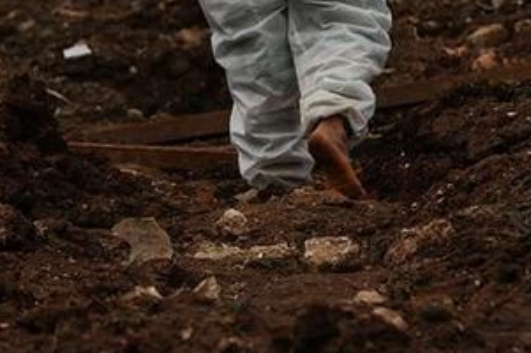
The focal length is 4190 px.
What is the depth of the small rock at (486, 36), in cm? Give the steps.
Edges: (466, 42), (506, 29)
Physical size ~ 14.6 cm
Apparent size = sqrt((506 - 466)**2 + (42 - 29)**2) = 42 px
Distance from the camera = focal length * physical size / apparent size = 4190 * 14.6 / 42 = 1456.5 cm
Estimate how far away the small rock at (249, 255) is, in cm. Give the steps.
Edges: (191, 255), (294, 253)
Physical size ~ 23.4 cm
Apparent size = sqrt((294 - 191)**2 + (255 - 253)**2) = 103 px
Distance from the camera = focal length * physical size / apparent size = 4190 * 23.4 / 103 = 951.9 cm
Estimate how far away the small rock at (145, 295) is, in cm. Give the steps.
Edges: (124, 294), (164, 297)
Physical size ~ 7.6 cm
Apparent size = sqrt((164 - 124)**2 + (297 - 294)**2) = 40 px
Distance from the camera = focal length * physical size / apparent size = 4190 * 7.6 / 40 = 796.1 cm
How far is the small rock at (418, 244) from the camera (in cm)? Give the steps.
Edges: (384, 259), (451, 223)
Physical size ~ 16.6 cm
Apparent size = sqrt((451 - 384)**2 + (259 - 223)**2) = 76 px
Distance from the camera = focal length * physical size / apparent size = 4190 * 16.6 / 76 = 915.2 cm
